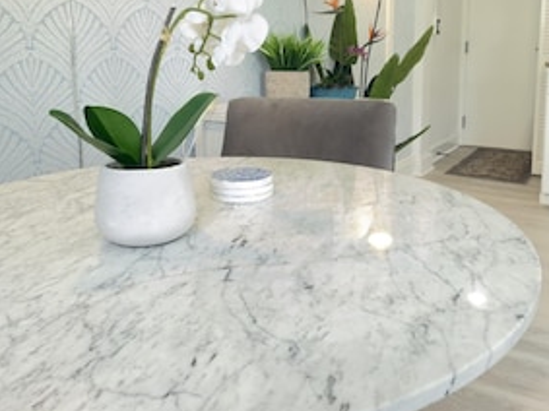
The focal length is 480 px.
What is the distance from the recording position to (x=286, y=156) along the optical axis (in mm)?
1375

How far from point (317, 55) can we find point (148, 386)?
190 centimetres

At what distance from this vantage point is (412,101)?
3600 mm

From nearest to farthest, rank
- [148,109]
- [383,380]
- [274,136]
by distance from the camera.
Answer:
[383,380] < [148,109] < [274,136]

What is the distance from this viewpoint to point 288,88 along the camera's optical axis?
202 centimetres

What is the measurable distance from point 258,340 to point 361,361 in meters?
0.09

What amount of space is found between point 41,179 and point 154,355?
28.6 inches

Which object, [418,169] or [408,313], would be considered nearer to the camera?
[408,313]

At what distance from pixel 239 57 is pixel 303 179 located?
405mm

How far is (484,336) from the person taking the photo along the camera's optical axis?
46 centimetres

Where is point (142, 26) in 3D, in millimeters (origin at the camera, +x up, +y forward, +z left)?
(628, 1585, 458)

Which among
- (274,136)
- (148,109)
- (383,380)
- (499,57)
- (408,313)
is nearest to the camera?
(383,380)

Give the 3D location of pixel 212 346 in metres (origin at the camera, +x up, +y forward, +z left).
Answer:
(-0.12, 0.45, 0.05)

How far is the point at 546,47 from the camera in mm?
3833

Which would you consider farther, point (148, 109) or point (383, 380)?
point (148, 109)

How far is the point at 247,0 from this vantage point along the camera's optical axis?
23.8 inches

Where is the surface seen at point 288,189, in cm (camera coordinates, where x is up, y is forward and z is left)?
(4, 93, -3)

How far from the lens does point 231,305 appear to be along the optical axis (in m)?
0.52

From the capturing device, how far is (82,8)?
1393 millimetres

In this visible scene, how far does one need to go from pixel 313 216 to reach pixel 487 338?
1.18 ft

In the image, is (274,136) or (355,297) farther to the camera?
(274,136)

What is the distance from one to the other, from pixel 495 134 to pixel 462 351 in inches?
200

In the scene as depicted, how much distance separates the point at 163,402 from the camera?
0.39 meters
